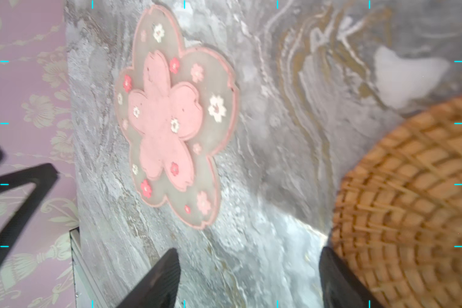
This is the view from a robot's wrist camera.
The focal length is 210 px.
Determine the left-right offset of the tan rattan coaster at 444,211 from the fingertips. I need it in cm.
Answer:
The lateral offset of the tan rattan coaster at 444,211 from the gripper fingertips is 6 cm to the right.
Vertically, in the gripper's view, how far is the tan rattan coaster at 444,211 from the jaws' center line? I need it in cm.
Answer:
In the end effector frame, the vertical misalignment between the approach axis and the tan rattan coaster at 444,211 is 4 cm up.
